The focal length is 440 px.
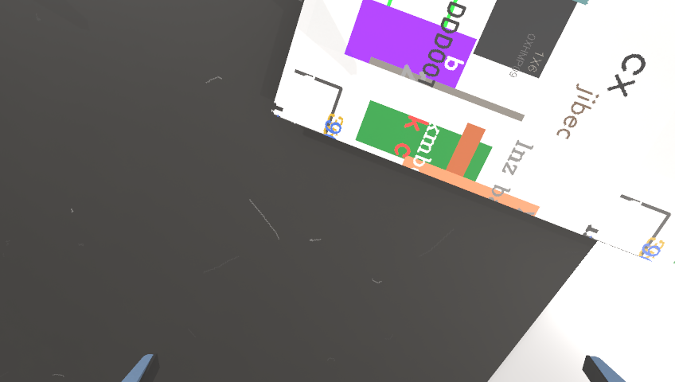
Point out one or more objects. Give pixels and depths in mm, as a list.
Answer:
- book (505, 103): 204 mm

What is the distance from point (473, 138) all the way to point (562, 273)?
0.10 metres

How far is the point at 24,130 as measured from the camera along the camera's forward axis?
264 millimetres

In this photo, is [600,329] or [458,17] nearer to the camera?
[458,17]

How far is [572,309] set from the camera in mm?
247

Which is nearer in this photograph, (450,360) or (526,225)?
(526,225)

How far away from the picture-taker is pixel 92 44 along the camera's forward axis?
24.0 centimetres

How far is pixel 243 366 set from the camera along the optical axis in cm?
29.5

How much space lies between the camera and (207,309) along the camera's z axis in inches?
11.20

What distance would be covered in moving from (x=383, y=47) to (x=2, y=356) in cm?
35.0

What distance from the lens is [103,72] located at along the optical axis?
0.802ft

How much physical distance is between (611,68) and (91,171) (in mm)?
279

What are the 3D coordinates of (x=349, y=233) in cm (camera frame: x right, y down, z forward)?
(0.7, 2.4, 25.2)

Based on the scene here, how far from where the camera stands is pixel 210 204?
10.23 inches

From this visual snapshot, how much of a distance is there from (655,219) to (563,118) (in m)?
0.07

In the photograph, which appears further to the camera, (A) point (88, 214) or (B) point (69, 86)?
(A) point (88, 214)

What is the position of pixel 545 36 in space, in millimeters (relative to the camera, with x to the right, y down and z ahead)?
(90, -67, 192)

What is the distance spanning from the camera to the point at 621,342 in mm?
249
